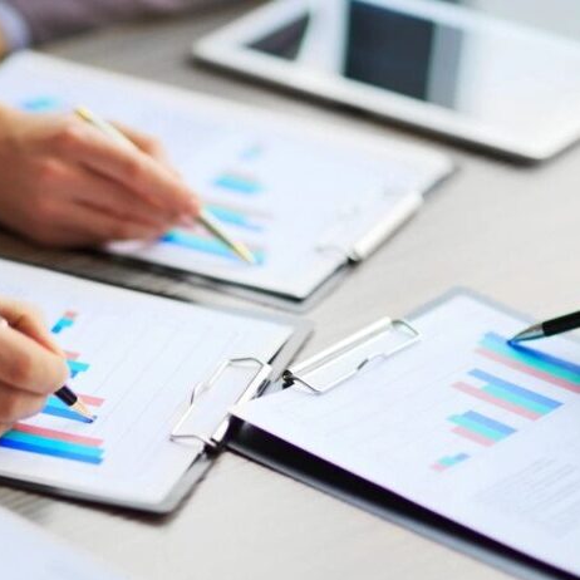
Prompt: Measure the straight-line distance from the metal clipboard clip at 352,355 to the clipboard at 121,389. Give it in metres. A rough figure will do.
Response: About 0.12m

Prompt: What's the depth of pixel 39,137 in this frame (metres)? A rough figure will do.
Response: About 1.20m

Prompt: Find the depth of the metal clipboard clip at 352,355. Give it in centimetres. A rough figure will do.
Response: About 106cm

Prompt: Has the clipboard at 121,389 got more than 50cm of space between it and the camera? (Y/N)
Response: Y

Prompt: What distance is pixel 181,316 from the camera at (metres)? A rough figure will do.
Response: About 1.10m

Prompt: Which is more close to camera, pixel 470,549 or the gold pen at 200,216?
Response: Pixel 470,549

